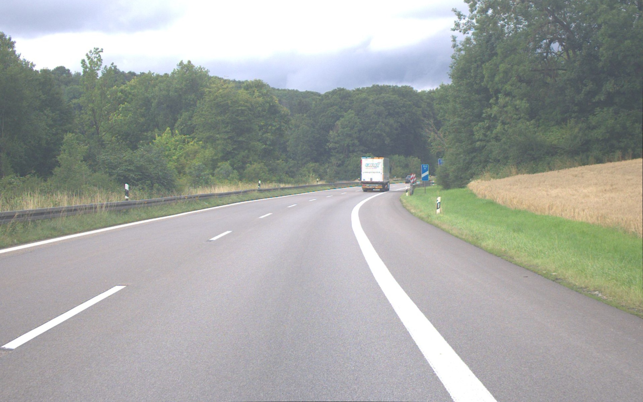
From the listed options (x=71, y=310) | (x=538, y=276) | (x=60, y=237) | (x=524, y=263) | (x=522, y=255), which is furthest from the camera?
(x=60, y=237)

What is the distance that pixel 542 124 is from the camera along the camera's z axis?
7953cm

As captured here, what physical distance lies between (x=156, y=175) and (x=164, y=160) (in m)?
2.81

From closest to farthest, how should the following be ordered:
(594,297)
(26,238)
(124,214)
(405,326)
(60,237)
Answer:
(405,326) → (594,297) → (26,238) → (60,237) → (124,214)

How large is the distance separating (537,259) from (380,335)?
1062 centimetres

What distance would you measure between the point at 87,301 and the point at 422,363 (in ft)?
19.4

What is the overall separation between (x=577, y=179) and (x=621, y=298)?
5171cm

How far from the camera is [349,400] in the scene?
811 centimetres

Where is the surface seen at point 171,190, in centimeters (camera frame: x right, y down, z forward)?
(-780, -35, 6068)

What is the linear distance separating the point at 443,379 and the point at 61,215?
24304 millimetres

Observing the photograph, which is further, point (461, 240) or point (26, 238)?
point (461, 240)

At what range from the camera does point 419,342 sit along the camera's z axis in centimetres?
1099

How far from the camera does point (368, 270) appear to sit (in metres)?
19.6

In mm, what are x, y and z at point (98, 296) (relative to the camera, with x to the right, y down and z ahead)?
(-2855, 1283, 14808)

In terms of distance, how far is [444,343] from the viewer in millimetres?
10974

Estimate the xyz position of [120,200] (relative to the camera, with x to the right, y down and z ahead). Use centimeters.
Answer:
(-766, 12, 4419)

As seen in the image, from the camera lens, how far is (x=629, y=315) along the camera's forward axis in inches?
526

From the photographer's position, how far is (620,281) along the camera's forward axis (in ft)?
53.8

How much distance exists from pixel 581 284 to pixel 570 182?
1851 inches

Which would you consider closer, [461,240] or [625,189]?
[461,240]

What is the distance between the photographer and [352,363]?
9.81 m

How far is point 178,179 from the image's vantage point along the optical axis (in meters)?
62.0

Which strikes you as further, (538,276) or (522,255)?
(522,255)
